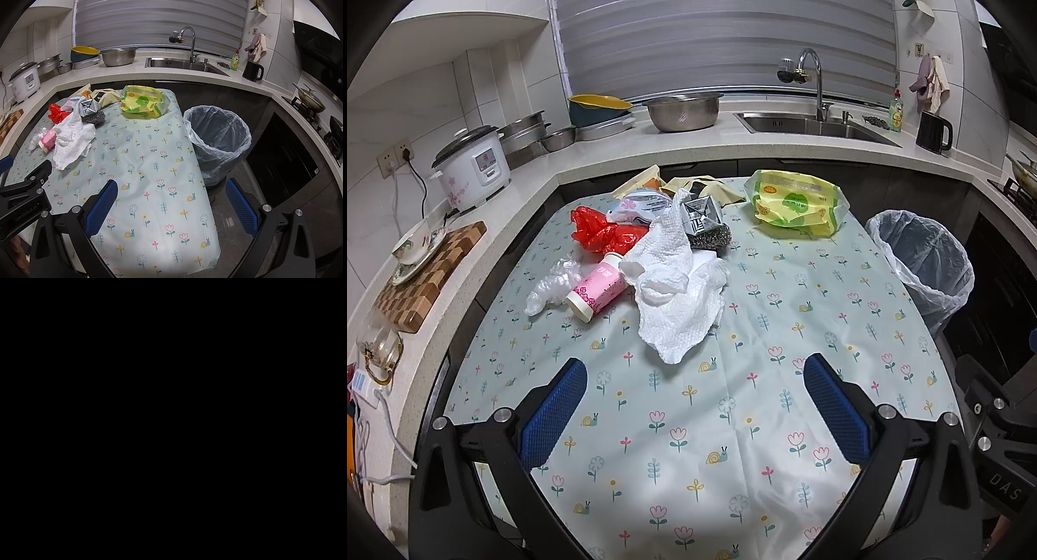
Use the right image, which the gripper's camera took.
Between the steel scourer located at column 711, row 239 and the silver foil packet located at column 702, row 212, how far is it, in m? Around 0.039 meters, point to point.
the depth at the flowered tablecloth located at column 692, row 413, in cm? 23.2 centimeters.
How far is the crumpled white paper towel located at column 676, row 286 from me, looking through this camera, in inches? Close to 11.4 inches.
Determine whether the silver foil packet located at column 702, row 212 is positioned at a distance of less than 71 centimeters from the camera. Yes
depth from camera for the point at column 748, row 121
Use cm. Around 97.0 centimeters.
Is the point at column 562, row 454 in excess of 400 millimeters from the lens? No
